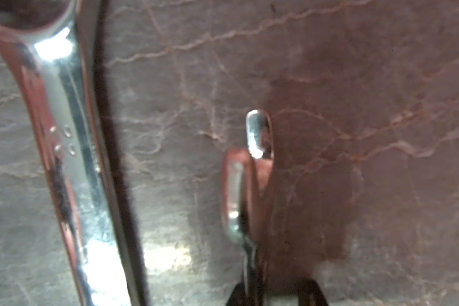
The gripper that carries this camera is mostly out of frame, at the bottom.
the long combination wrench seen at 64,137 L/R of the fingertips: left
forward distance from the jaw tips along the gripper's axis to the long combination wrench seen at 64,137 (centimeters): 1
